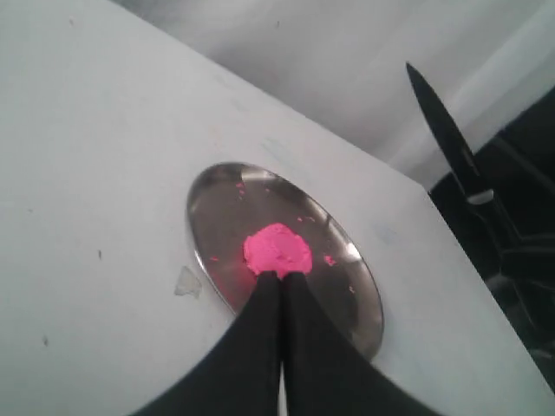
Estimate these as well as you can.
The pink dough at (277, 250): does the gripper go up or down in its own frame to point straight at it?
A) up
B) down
B
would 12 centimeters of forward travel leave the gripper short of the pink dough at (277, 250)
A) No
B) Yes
B
